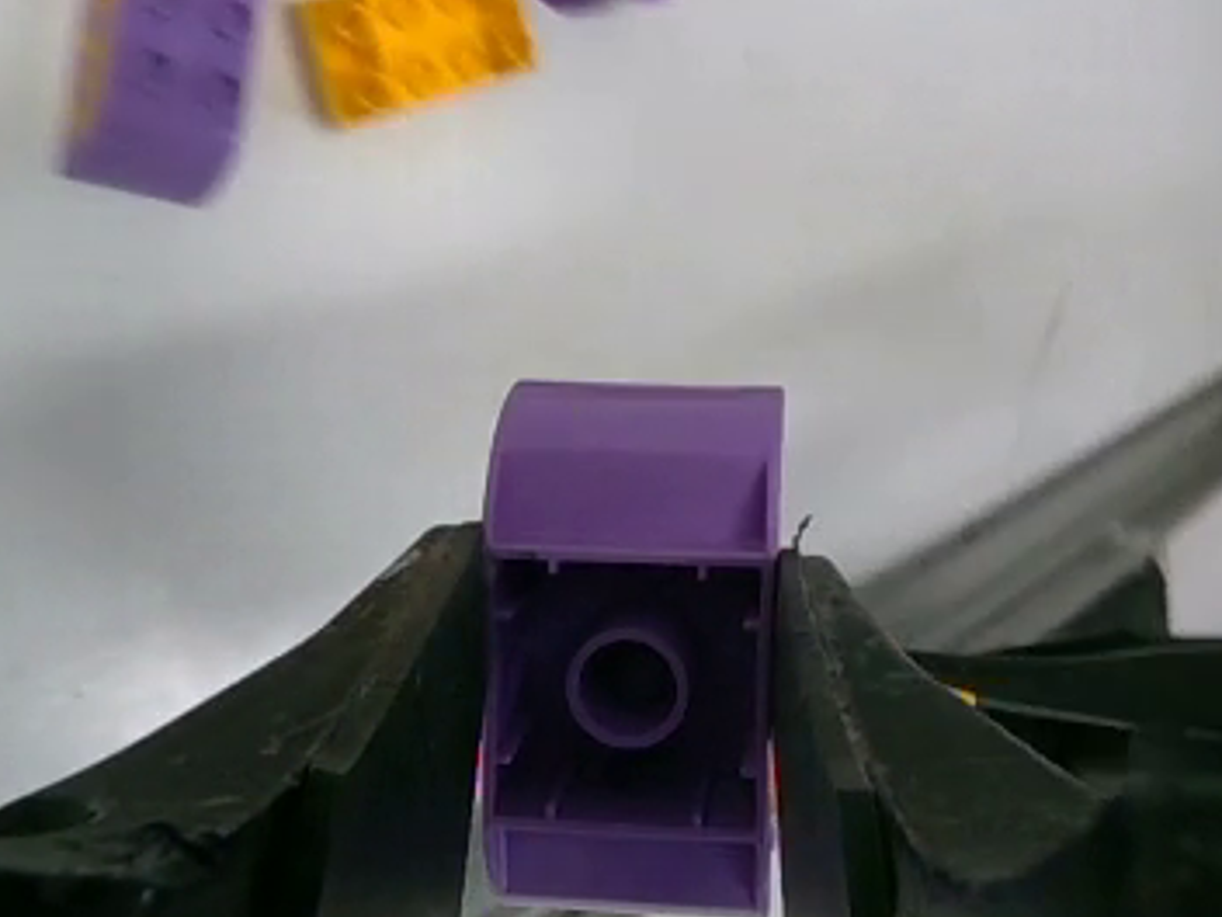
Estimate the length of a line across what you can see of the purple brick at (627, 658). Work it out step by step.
True size ≈ 5.7 cm
Endpoints: (620, 908), (636, 387)
Size in the image = √((636 − 620)² + (908 − 387)²) = 521 px
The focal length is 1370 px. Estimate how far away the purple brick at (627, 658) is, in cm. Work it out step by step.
Distance = focal length × true size ÷ size in the image = 1370 × 5.7 ÷ 521 = 15.0 cm
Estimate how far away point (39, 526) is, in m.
0.294
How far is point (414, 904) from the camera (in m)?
0.105
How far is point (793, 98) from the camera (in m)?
0.468
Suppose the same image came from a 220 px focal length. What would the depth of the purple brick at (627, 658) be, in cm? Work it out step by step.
Distance = focal length × true size ÷ size in the image = 220 × 5.7 ÷ 521 = 2.4 cm
